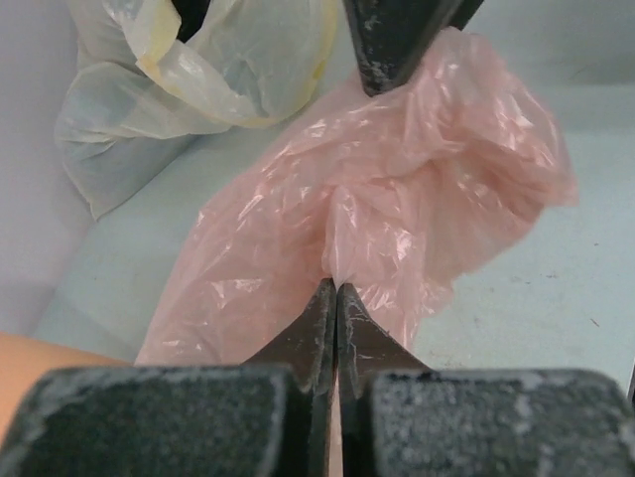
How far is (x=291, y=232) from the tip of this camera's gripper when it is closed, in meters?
0.033

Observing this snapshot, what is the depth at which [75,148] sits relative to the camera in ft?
1.704

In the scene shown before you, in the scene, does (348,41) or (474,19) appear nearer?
(474,19)

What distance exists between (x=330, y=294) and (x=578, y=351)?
8.65 inches

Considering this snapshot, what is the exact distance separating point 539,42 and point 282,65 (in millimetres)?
301

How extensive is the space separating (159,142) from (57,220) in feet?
0.750

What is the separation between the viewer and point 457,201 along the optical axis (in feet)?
0.556

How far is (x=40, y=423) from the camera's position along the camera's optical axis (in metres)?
0.033

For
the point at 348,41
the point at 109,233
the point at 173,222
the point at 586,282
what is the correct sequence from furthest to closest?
the point at 109,233 → the point at 173,222 → the point at 348,41 → the point at 586,282

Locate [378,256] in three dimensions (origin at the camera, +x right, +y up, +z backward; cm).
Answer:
(2.3, -0.7, -15.7)

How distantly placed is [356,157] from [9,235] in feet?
2.066

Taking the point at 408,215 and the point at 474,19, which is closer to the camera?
the point at 408,215

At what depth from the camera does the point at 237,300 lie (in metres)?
0.173

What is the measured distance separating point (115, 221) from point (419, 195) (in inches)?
22.82

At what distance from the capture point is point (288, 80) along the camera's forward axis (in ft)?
1.764

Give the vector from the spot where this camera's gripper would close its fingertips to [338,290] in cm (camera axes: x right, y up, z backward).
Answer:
(-0.1, 0.2, 1.6)

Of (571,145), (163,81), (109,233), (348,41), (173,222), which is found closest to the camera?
(571,145)

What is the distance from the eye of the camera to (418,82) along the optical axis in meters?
0.153

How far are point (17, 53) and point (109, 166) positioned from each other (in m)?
0.206

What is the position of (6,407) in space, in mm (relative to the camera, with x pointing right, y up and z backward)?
(-202, -111, -288)

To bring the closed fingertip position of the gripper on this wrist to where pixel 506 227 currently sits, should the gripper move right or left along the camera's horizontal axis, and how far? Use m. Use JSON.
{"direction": "right", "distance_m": 0.068}

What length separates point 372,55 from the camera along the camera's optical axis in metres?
0.154

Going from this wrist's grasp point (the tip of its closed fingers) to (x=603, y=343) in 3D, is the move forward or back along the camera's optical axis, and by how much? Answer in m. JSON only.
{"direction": "forward", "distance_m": 0.108}

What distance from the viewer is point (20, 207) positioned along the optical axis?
61.6 cm

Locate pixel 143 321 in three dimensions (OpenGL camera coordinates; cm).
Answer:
(-20.4, -9.8, -51.3)

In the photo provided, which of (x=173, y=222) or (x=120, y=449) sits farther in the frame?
(x=173, y=222)

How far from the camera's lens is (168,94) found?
1.681ft
